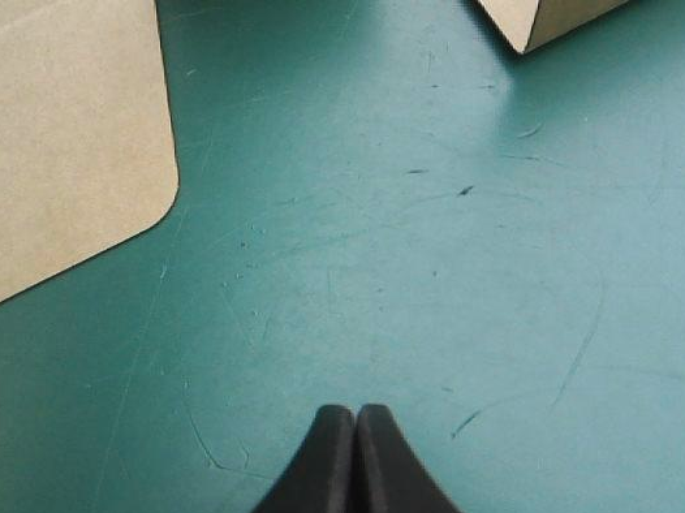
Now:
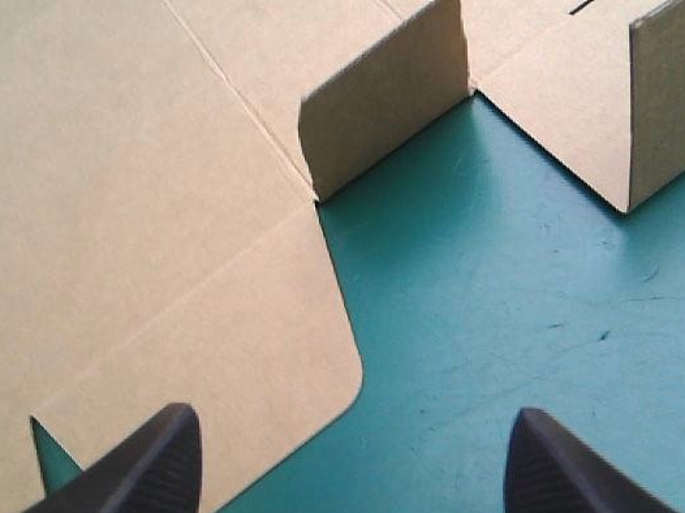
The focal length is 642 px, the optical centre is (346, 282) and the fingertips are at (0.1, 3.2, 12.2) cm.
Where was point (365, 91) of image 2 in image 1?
out of view
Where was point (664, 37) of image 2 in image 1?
out of view
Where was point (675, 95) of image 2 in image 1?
out of view
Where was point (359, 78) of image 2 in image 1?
out of view
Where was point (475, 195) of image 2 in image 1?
[357, 2]
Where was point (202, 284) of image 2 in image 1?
out of view
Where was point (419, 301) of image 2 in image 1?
[265, 117]
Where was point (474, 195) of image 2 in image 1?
[355, 1]
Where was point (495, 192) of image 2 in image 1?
[380, 3]
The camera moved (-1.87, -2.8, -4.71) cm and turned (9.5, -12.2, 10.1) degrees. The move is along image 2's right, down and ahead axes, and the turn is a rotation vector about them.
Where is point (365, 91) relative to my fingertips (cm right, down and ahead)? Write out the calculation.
Match in image 1: out of view, so can't triangulate
Depth by eye ≈ 26.7 cm
Right of the camera = (x - centre x) * depth / focal length = (365 - 346) * 26.7 / 642 = 0.8 cm
Down from the camera = (y - centre y) * depth / focal length = (91 - 282) * 26.7 / 642 = -7.9 cm
Offset = (right, down, depth) - fingertips = (0.8, -7.9, 26.7) - (0.1, 3.2, 12.2) = (0.7, -11.1, 14.5) cm
Would closing now pinch that exact spot? no
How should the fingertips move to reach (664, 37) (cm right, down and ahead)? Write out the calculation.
Match in image 1: out of view, so can't triangulate
Depth by eye ≈ 20.8 cm
Right of the camera = (x - centre x) * depth / focal length = (664 - 346) * 20.8 / 642 = 10.3 cm
Down from the camera = (y - centre y) * depth / focal length = (37 - 282) * 20.8 / 642 = -7.9 cm
Offset = (right, down, depth) - fingertips = (10.3, -7.9, 20.8) - (0.1, 3.2, 12.2) = (10.2, -11.1, 8.6) cm
Would closing now pinch that exact spot? no
